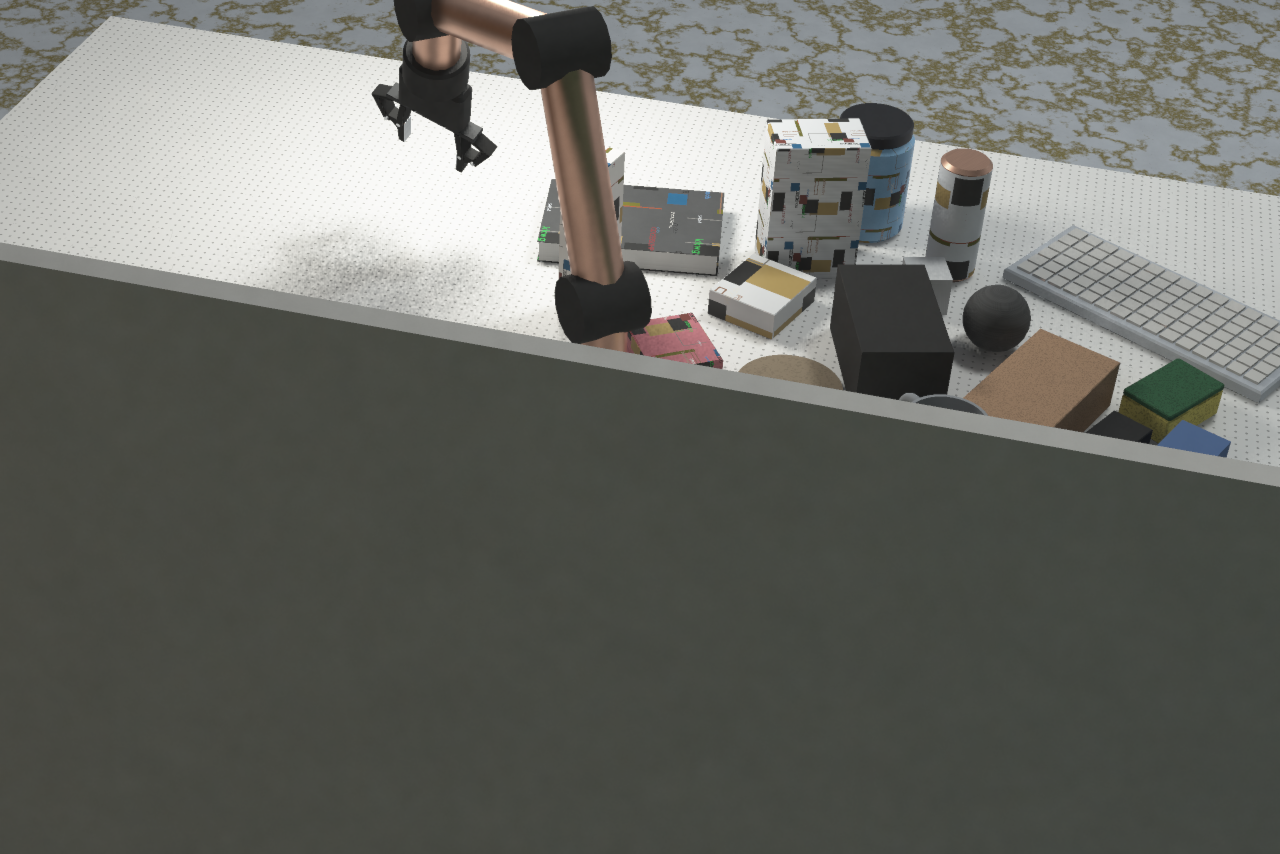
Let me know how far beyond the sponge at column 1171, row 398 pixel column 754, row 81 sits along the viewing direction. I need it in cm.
About 212 centimeters.
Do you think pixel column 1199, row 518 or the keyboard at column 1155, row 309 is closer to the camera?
Pixel column 1199, row 518.
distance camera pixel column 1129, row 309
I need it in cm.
About 197 centimeters.
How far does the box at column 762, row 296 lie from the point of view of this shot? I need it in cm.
About 193 centimeters.
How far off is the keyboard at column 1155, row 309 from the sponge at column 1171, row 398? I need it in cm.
About 18 centimeters.
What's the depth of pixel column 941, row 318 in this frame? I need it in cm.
About 183 centimeters.
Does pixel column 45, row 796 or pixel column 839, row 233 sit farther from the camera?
Pixel column 839, row 233.
